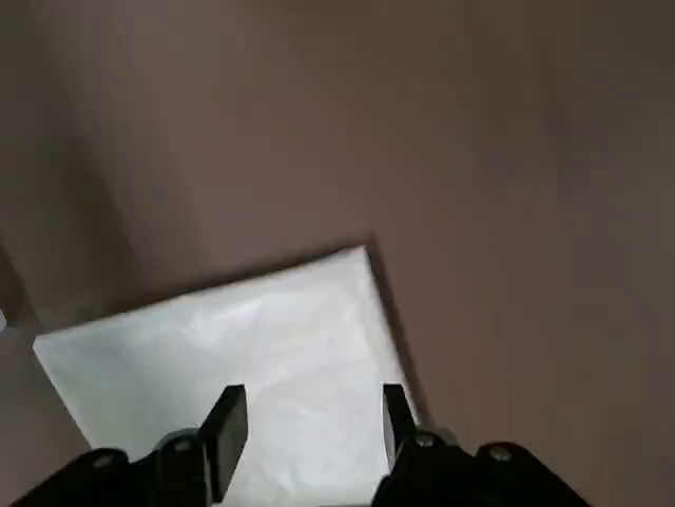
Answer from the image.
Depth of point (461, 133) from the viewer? 31.5 cm.
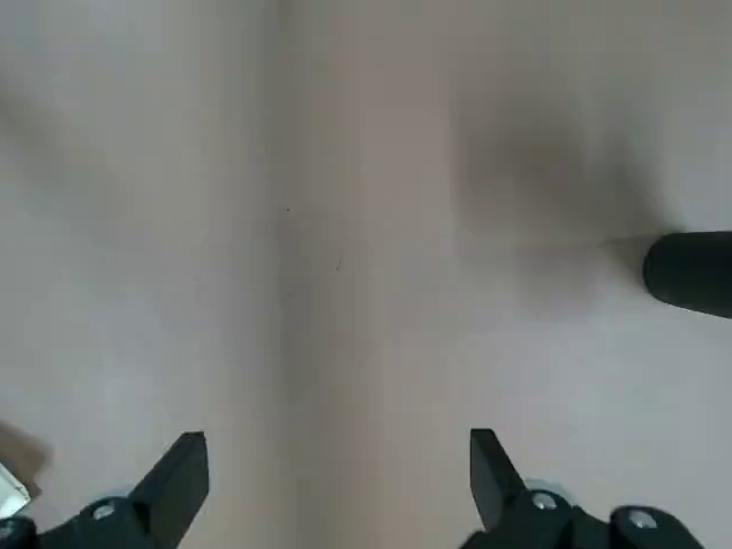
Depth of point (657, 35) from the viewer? 55.7 cm.
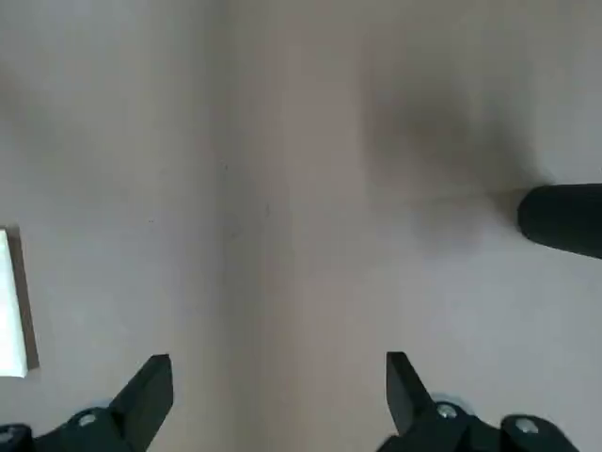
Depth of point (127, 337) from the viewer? 61.6 cm.
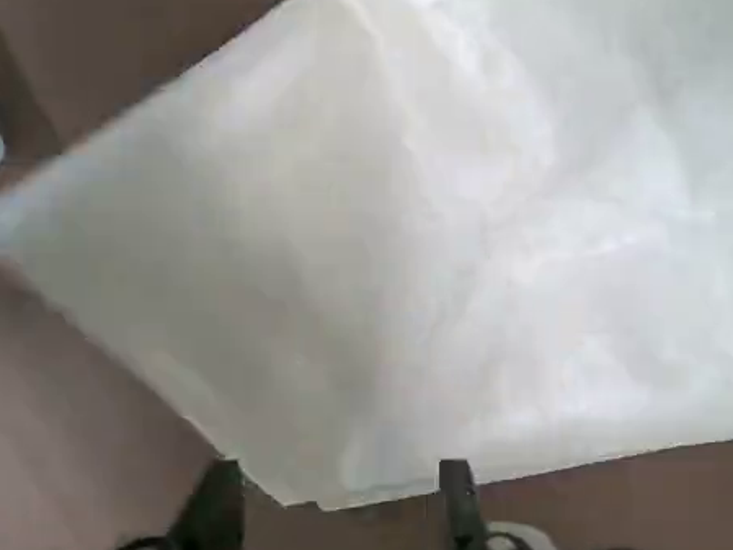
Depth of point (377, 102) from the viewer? 28.1 cm.
